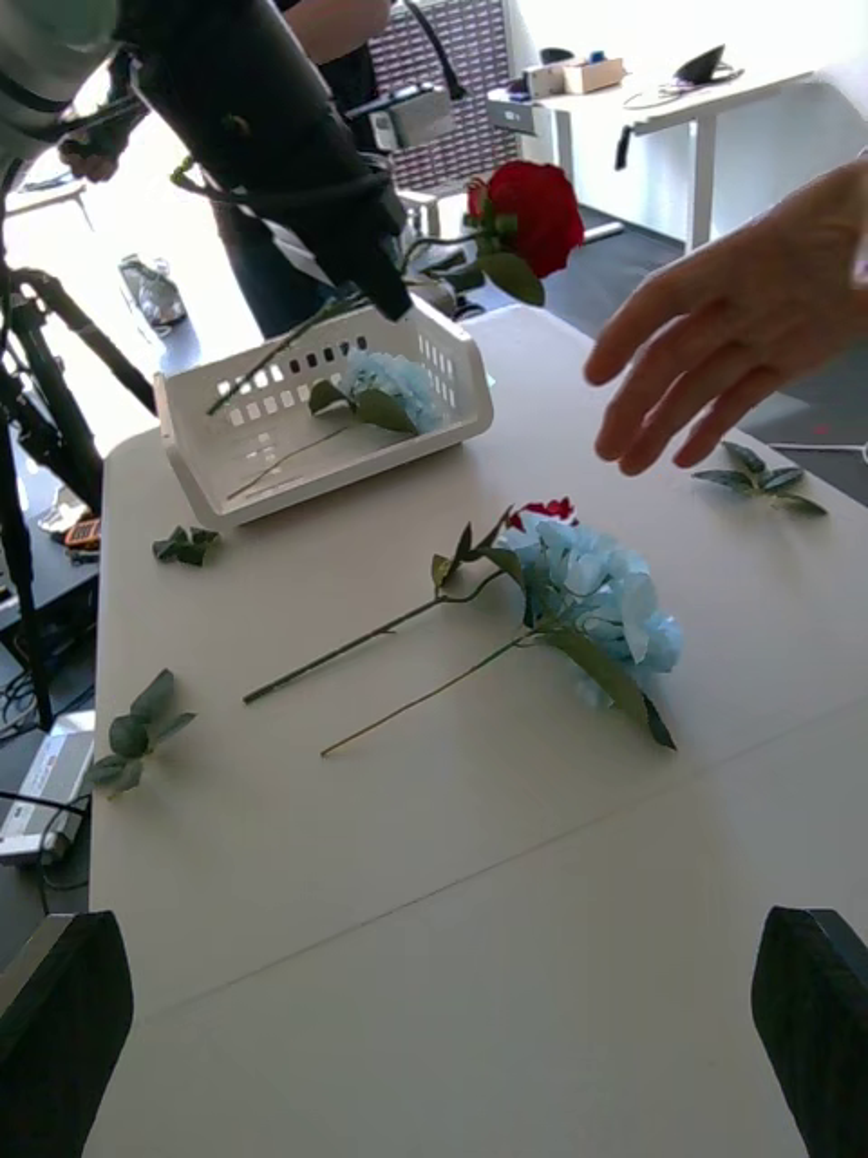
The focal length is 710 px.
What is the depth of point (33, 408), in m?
1.12
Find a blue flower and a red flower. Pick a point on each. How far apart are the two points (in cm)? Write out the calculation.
Blue flower: pixel (415, 388), depth ≈ 87.6 cm
Red flower: pixel (550, 223), depth ≈ 51.2 cm
Gap in the image plane ≈ 10.6 cm
Depth gap = 87.6 - 51.2 = 36.4 cm
Straight-line distance = sqrt(gap in the image plane^2 + depth gap^2) = sqrt(10.6^2 + 36.4^2) = 37.9 cm
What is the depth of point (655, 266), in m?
3.15
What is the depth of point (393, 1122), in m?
0.37
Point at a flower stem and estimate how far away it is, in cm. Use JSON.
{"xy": [523, 637], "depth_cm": 59.2}
